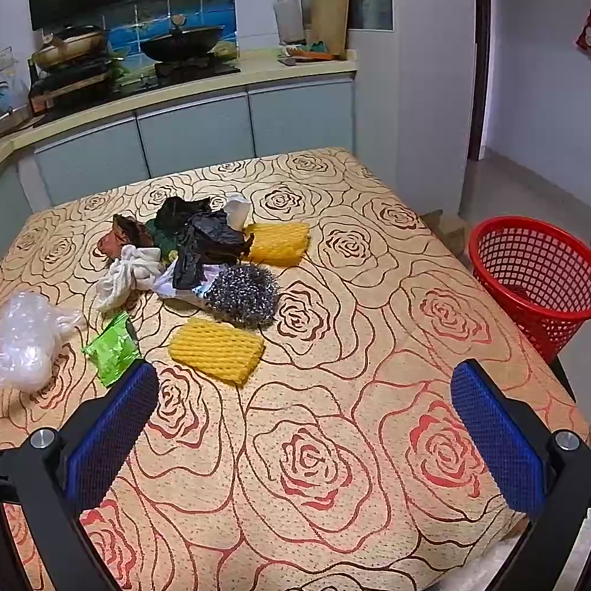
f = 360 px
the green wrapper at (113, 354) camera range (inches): 11.2
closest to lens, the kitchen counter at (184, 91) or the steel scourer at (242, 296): steel scourer
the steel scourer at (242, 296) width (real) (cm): 6.9
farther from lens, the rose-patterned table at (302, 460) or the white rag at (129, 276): white rag
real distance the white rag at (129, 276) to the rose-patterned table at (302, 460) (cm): 25.0
